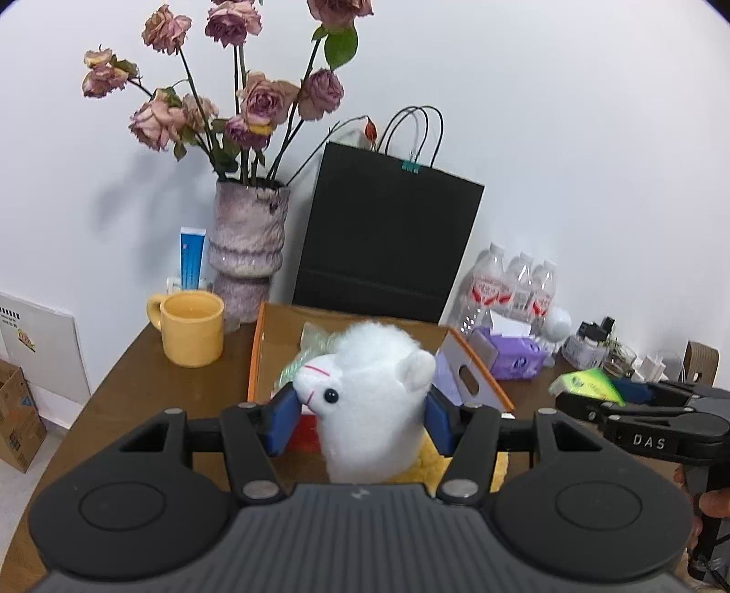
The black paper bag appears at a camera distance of 21 inches.
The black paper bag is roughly 10 inches across.
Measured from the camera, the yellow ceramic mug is 16 inches away.
